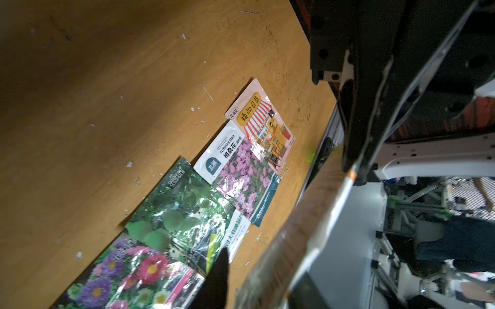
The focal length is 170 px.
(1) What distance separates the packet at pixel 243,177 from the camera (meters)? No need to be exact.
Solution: About 0.34 meters from the camera.
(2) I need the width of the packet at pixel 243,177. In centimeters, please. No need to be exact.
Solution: Roughly 10 centimeters.
